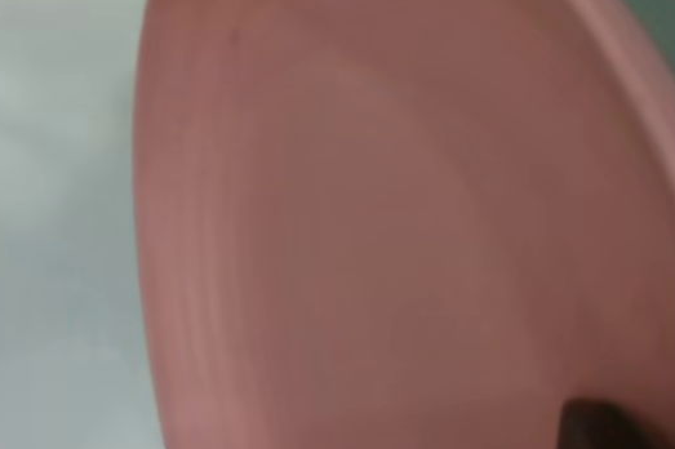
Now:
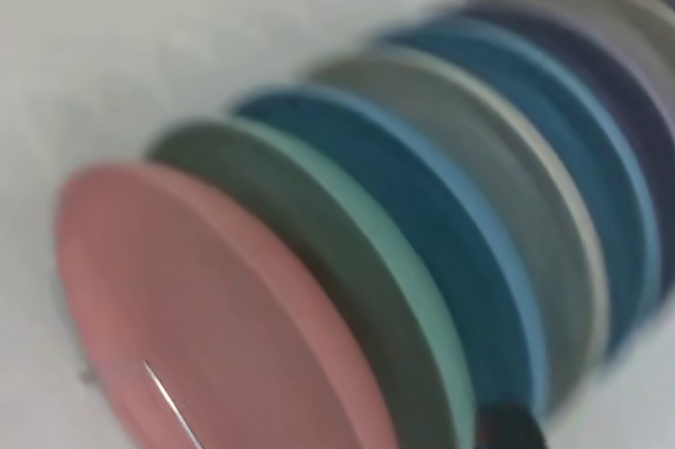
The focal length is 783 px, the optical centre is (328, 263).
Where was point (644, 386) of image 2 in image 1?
out of view
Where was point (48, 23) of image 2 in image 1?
out of view
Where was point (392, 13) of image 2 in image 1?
out of view
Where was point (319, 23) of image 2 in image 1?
out of view
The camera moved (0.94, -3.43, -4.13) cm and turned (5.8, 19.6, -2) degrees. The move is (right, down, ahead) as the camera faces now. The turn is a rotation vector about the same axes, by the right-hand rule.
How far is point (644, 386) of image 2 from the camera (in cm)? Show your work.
Match in image 1: out of view, so can't triangulate
Depth by eye ≈ 51.6 cm
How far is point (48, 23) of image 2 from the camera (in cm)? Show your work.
Match in image 1: out of view, so can't triangulate
Depth by eye ≈ 44.5 cm
